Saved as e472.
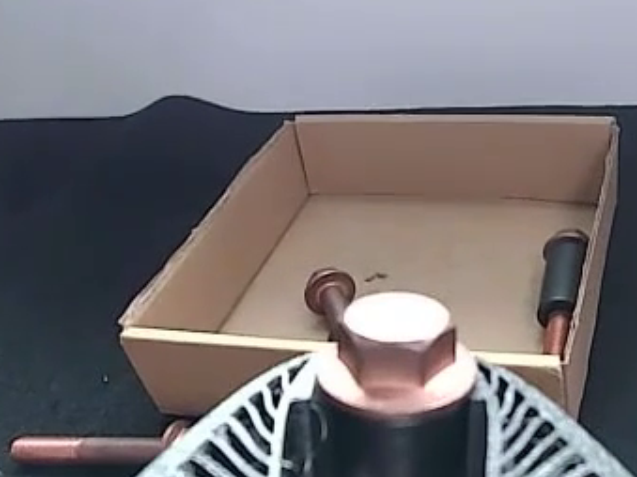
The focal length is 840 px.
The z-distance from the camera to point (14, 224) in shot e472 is 48.2 cm.
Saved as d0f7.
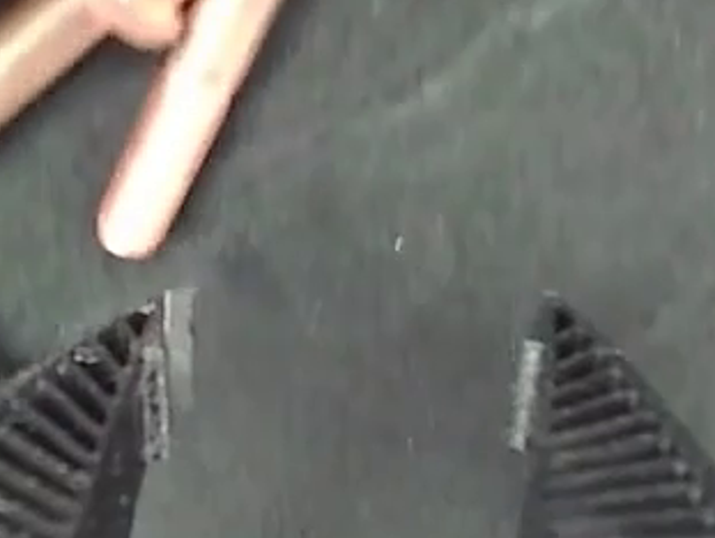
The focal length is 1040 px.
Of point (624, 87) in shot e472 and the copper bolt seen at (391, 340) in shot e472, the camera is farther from point (624, 87) in shot e472.
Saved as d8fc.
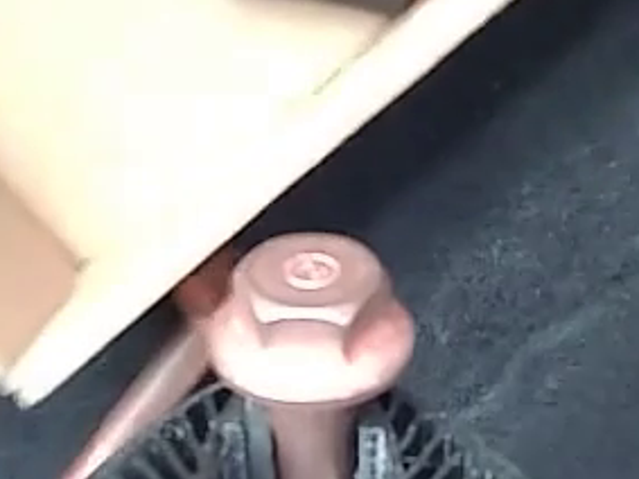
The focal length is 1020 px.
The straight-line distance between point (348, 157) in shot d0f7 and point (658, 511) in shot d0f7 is 7.0 cm.
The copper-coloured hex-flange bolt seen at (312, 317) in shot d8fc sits 11.4 cm from the camera.
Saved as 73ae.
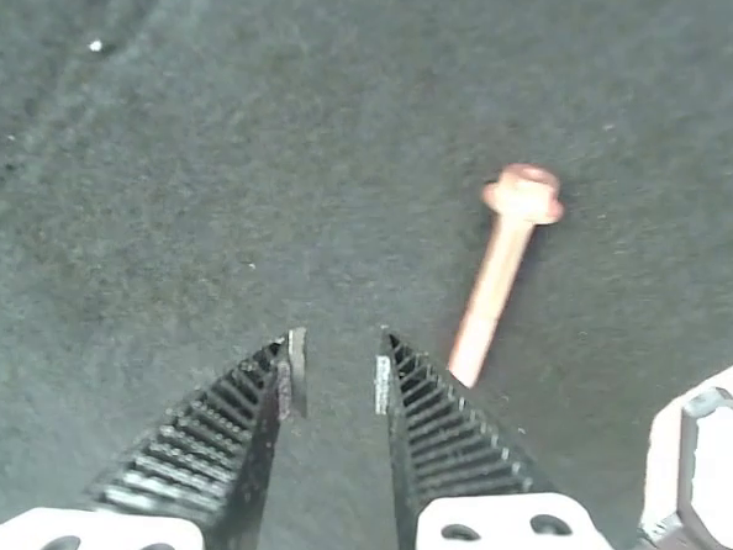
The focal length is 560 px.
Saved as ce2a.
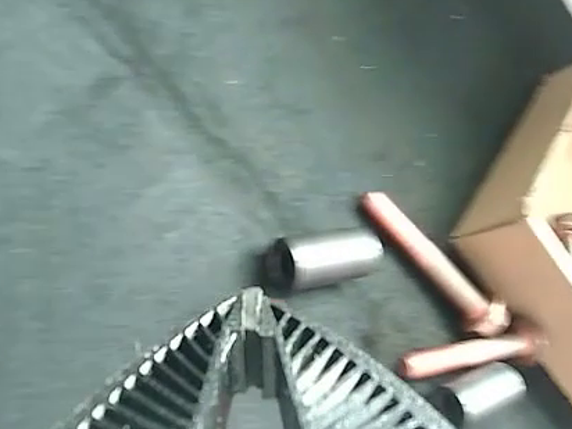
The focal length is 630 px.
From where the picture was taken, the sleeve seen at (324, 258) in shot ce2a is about 19.4 cm away.
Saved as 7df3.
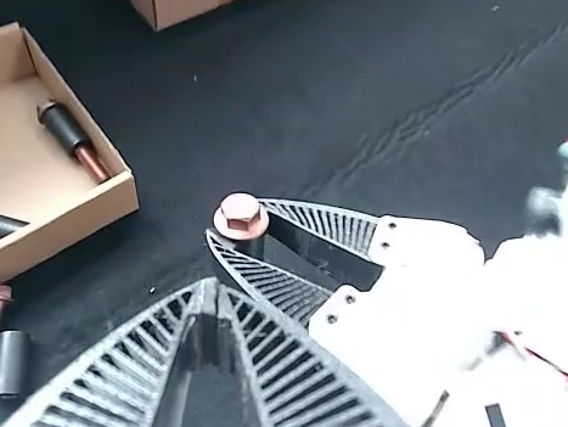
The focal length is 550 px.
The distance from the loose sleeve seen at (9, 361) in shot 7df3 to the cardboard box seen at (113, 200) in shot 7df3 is 11.2 cm.
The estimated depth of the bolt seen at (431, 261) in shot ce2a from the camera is 23.2 cm.
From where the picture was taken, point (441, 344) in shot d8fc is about 20.3 cm away.
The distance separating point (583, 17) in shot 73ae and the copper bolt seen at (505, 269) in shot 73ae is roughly 6.8 cm.
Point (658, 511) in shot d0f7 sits 9.7 cm from the camera.
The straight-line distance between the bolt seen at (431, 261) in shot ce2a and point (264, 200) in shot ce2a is 7.0 cm.
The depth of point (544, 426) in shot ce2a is 25.3 cm.
